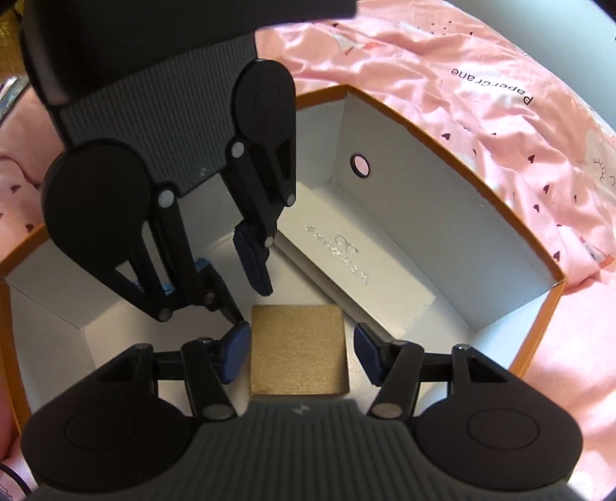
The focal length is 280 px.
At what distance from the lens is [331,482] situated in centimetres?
3.7

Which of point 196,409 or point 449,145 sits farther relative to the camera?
point 449,145

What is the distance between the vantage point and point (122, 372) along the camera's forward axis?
0.226 feet

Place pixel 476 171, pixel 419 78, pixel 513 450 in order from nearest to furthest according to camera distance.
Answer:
pixel 513 450
pixel 476 171
pixel 419 78

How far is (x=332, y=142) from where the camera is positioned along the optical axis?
0.803 feet

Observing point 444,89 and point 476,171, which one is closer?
point 476,171

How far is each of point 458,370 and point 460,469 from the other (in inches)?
1.49

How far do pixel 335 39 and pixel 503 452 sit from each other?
0.520 metres

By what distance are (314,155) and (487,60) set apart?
1.666ft

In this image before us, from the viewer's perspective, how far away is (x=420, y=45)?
0.440 meters

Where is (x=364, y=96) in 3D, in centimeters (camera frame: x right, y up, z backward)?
(4.8, 12.8, -19.6)

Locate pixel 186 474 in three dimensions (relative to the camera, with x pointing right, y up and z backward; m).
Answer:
(-0.020, -0.037, -0.037)

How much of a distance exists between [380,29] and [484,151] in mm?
391

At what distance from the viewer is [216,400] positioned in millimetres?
61

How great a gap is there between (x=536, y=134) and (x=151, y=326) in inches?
21.86

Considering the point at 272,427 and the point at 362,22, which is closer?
the point at 272,427

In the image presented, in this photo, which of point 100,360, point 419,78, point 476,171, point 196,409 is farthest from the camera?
point 419,78

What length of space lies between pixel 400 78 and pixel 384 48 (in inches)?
5.12

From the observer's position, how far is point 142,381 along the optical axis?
63mm

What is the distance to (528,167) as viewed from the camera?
0.316 meters

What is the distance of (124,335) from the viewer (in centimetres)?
18.8

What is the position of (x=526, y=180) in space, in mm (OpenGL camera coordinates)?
(312, 113, -303)

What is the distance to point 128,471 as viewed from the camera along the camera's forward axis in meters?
0.034
